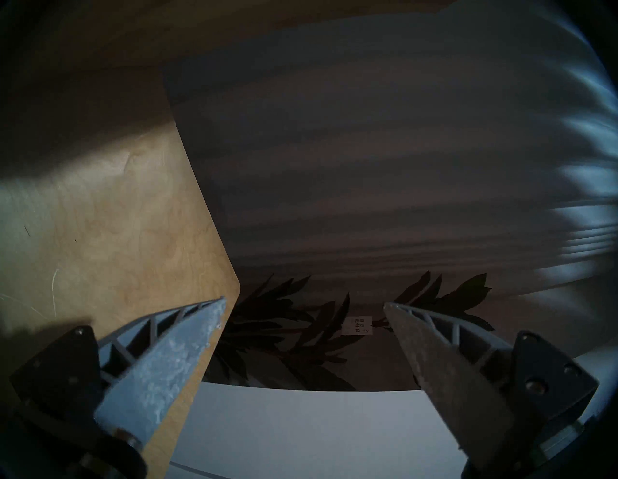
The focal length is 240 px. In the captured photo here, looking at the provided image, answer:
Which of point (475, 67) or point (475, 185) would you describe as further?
point (475, 185)

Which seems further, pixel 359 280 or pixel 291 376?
pixel 359 280

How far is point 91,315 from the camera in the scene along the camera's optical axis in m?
0.198

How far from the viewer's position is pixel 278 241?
3.530 feet

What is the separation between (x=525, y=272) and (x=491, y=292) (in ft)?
0.713

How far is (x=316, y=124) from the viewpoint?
78.1cm

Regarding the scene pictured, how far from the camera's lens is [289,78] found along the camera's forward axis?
0.709 metres

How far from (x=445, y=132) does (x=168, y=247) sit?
89.9 centimetres

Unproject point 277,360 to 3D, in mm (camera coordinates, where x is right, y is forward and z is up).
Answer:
(-122, 982, -530)

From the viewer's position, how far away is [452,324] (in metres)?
0.074

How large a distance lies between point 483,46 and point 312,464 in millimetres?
1223

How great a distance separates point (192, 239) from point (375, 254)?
86.6 centimetres

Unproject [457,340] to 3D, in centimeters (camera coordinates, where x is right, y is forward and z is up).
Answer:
(4.9, 6.9, -3.3)

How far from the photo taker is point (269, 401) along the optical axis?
0.495 metres

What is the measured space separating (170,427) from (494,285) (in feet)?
4.877

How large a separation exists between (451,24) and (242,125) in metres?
0.771

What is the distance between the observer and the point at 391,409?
43.0cm

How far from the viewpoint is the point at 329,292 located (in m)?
1.250

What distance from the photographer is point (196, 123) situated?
31.72 inches

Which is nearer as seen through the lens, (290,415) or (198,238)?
(198,238)

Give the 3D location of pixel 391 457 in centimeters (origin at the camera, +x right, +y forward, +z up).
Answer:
(15.9, 35.7, -40.6)

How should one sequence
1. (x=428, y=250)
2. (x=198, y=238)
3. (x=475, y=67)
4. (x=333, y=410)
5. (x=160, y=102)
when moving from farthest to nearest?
(x=428, y=250), (x=475, y=67), (x=333, y=410), (x=198, y=238), (x=160, y=102)

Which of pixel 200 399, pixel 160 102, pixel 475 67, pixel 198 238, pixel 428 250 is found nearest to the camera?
pixel 160 102
